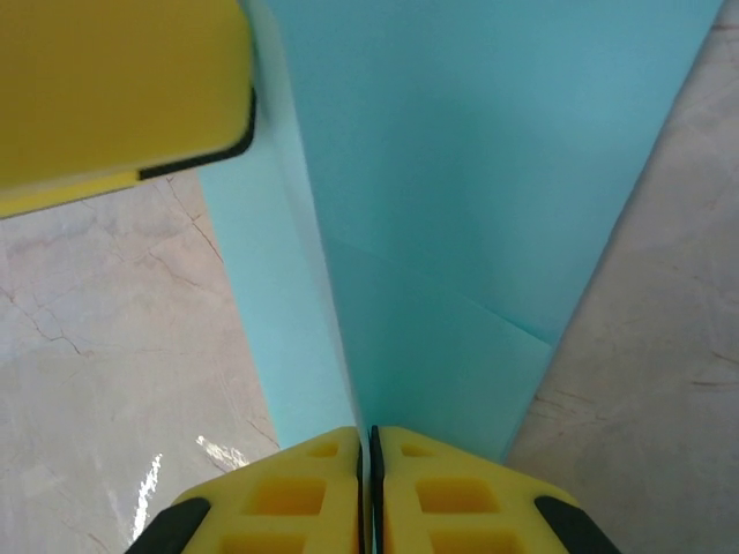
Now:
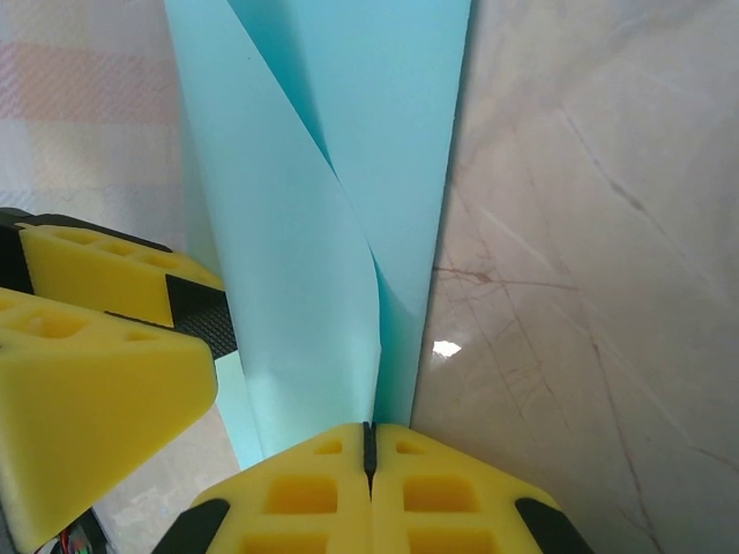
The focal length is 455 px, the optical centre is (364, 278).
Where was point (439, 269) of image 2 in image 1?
[729, 27]
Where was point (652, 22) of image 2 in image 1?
out of view
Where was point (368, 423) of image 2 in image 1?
on the gripper
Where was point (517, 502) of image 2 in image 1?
on the gripper
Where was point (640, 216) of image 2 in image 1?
out of view
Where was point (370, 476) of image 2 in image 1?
on the gripper
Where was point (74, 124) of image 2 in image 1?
out of view
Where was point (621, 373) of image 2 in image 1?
out of view
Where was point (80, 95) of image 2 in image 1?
out of view
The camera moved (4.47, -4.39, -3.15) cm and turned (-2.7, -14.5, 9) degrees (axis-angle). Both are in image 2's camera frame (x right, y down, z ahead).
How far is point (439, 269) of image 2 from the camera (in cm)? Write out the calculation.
Match in image 1: (729, 27)
Lens distortion: small
Corrected for the turn = (729, 27) rotated by (2.7, 14.5, -9) degrees = (925, -165)
Parallax in x = 925 - 439 = 486 px
Pixels from centre = 925 - 364 = 561 px
Depth = (focal length * move right - pixels from centre * move ahead) / parallax = (455 * 4.47 - 561 * (-3.15)) / 486 = (2033.85 - (-1767.15)) / 486 = 3801 / 486 = 7.8 cm
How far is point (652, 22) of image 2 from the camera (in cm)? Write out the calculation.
Match in image 1: out of view, so can't triangulate
Estimated depth: about 5.0 cm
